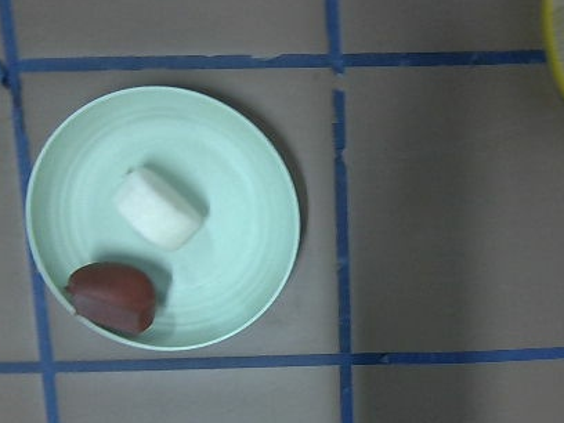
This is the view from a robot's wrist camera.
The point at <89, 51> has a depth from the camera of 0.511m.
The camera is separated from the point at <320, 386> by 0.529m.
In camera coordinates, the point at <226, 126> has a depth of 0.503m.
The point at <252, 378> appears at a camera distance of 0.534m.
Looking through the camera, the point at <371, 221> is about 0.507m away.
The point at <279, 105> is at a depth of 0.501m.
